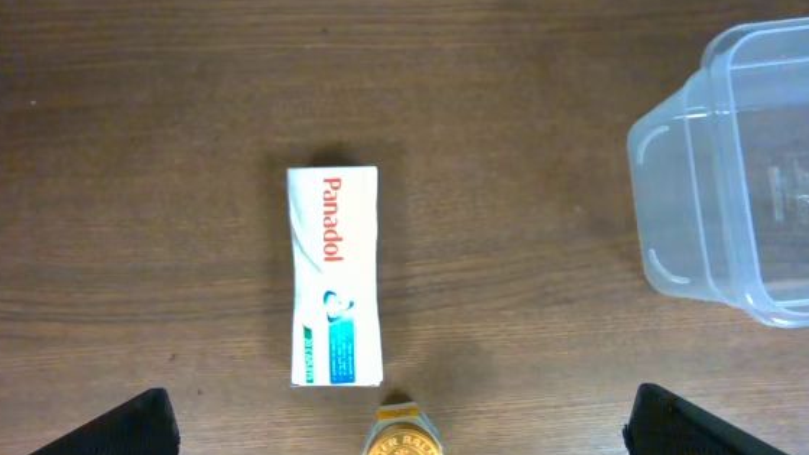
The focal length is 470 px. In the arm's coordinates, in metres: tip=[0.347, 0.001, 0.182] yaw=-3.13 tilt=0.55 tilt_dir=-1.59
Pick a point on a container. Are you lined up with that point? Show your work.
Container: at (786, 221)
Where the gripper would land: (399, 331)
Offset right in the picture ≈ 0.247 m
Offset up in the picture ≈ 0.071 m
Picture right, in the arm's axes = (cos(yaw), sin(yaw)) = (cos(-3.13), sin(-3.13)) = (-1.000, -0.012)
Picture up, in the arm's axes = (-sin(yaw), cos(yaw)) = (0.012, -1.000)
Move = offset right × picture right + offset up × picture up = 0.247 × (-1.000, -0.012) + 0.071 × (0.012, -1.000) = (-0.246, -0.074) m
Target = tip + move = (0.347, 0.001) + (-0.246, -0.074) = (0.101, -0.073) m
Distance to move = √((-0.246)² + (-0.074)²) = 0.257 m
Lined up (within 0.02 m)? 0.257 ≥ 0.02, so no
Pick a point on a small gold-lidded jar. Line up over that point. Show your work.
Small gold-lidded jar: at (403, 452)
Where the gripper would land: (399, 331)
Offset right in the picture ≈ 0.002 m
Offset up in the picture ≈ -0.055 m
Picture right, in the arm's axes = (cos(yaw), sin(yaw)) = (cos(-3.13), sin(-3.13)) = (-1.000, -0.012)
Picture up, in the arm's axes = (-sin(yaw), cos(yaw)) = (0.012, -1.000)
Move = offset right × picture right + offset up × picture up = 0.002 × (-1.000, -0.012) + (-0.055) × (0.012, -1.000) = (-0.003, 0.055) m
Target = tip + move = (0.347, 0.001) + (-0.003, 0.055) = (0.344, 0.056) m
Distance to move = √((-0.003)² + 0.055²) = 0.055 m
Lined up to begin with (within 0.02 m)? 0.055 ≥ 0.02, so no
